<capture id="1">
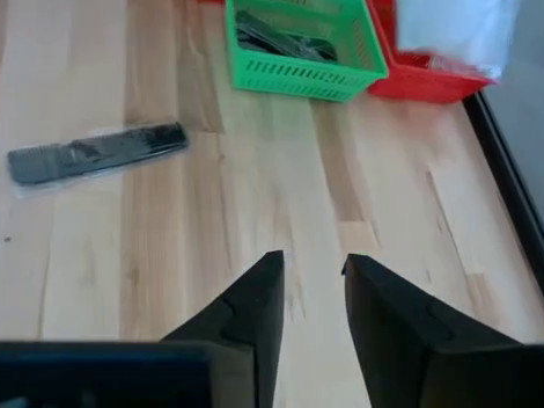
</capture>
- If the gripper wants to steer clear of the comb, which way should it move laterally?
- Right.
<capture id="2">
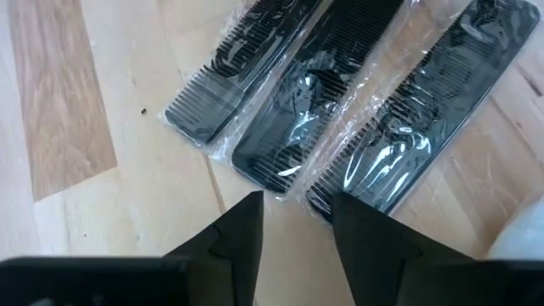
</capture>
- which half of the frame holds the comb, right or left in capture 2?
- Right.
